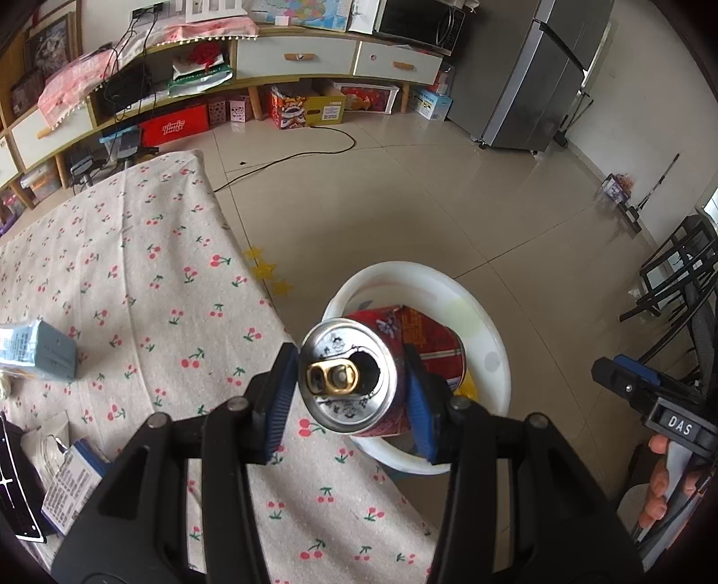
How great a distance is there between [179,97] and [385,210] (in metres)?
0.80

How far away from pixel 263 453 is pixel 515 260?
901 mm

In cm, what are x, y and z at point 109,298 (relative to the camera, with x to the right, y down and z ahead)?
(-19.8, 1.4, 16.7)

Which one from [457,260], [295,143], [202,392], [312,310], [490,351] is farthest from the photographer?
[295,143]

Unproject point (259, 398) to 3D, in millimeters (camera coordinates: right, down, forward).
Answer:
(-28, 37, 79)

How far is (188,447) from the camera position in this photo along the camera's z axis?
0.200ft

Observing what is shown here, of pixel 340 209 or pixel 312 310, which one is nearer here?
pixel 312 310

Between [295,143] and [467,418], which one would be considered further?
[295,143]

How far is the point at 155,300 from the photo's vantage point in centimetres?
17.7

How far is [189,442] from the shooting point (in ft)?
0.20

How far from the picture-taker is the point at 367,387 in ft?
0.31

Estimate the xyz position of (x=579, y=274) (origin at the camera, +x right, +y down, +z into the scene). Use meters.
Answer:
(0.936, -0.029, 0.821)

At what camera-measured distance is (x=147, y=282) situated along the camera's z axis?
18.3cm

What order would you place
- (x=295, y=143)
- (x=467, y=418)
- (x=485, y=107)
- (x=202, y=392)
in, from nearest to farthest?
(x=467, y=418)
(x=202, y=392)
(x=295, y=143)
(x=485, y=107)

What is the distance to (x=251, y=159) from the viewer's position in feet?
2.60

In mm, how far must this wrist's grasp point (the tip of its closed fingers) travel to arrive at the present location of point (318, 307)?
431

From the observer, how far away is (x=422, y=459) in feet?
0.50

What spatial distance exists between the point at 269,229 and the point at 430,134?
0.95 metres

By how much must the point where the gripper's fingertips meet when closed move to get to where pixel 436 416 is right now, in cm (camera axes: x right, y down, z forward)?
(2.6, 0.3, -6.2)

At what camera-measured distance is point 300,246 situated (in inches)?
24.97

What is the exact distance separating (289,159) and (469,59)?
1.10 meters

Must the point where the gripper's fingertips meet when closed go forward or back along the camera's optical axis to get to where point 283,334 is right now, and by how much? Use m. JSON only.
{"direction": "forward", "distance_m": 0.061}

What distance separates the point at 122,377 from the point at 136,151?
0.85 meters

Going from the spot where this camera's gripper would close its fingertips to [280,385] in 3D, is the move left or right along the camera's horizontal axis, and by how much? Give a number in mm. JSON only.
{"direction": "left", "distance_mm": 22}

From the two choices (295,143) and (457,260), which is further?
(295,143)

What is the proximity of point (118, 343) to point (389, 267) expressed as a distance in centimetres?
23.8

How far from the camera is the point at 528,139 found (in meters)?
1.24
